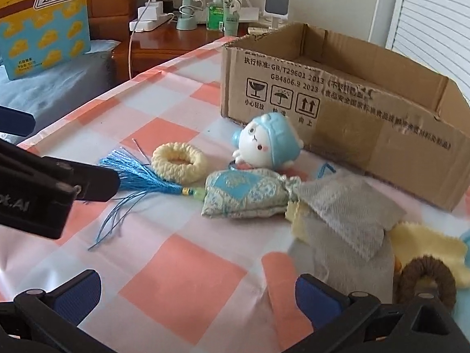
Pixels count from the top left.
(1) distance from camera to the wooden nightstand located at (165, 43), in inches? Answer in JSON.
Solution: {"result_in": 26.2}
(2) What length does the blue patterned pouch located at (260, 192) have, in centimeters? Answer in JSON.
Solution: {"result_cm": 6.0}
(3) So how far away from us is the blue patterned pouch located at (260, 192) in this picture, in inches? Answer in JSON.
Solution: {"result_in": 7.9}
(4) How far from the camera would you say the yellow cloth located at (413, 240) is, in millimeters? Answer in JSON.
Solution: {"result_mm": 171}
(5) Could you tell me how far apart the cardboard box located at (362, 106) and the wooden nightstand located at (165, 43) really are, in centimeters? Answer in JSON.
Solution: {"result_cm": 59.5}
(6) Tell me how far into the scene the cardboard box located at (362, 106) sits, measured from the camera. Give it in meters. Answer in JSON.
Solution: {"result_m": 0.209}
